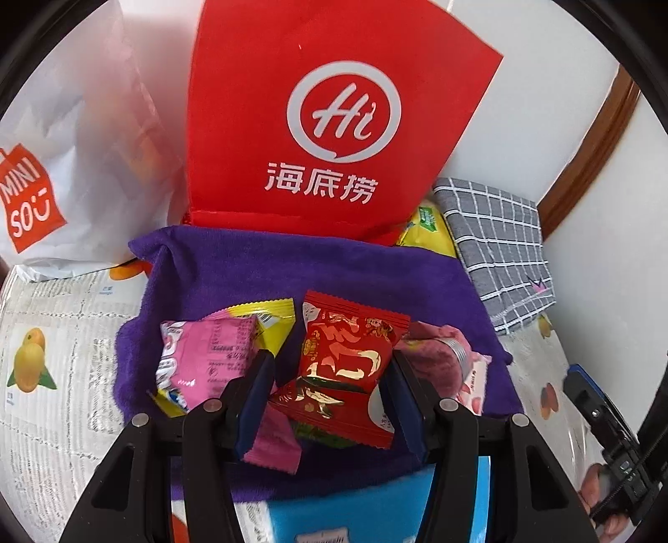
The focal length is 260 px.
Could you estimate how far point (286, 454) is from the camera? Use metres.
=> about 0.113 m
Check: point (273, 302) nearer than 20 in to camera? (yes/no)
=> yes
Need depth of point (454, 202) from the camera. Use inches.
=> about 12.0 in
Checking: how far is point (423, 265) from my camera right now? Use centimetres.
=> about 28.1 cm
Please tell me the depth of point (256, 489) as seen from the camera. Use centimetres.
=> about 10.8 cm
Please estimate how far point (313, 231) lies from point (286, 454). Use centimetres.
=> about 19.1 cm
